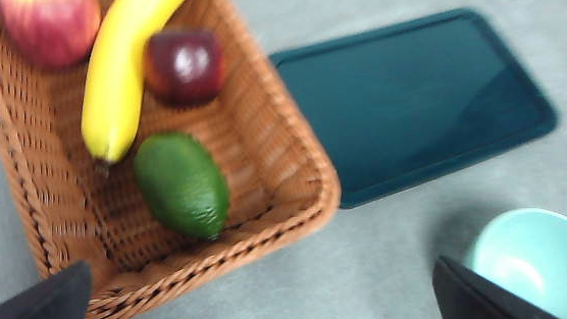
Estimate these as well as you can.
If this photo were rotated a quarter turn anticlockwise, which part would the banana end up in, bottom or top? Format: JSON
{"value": "bottom"}
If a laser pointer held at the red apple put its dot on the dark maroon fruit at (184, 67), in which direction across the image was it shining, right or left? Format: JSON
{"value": "right"}
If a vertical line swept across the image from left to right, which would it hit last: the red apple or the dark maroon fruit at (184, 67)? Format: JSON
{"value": "the dark maroon fruit"}
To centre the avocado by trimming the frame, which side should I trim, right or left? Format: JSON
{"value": "right"}
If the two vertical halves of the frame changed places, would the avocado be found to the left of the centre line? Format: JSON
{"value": "no"}
